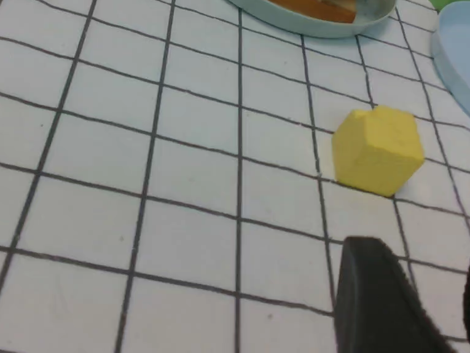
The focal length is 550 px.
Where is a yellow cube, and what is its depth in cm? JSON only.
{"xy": [376, 150], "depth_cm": 29.0}
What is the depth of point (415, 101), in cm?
41.4
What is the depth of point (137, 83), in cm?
31.4
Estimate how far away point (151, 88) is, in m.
0.318
